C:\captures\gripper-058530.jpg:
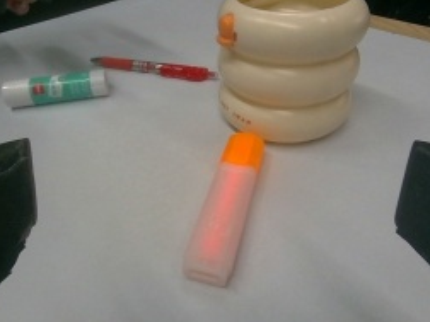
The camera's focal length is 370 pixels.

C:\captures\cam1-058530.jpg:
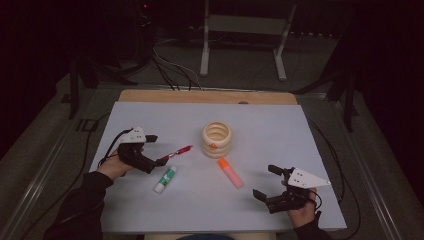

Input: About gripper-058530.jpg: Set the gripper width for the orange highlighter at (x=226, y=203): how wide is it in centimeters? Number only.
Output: 2.6
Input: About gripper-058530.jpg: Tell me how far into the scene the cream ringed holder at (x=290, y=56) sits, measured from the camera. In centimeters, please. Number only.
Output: 23.2
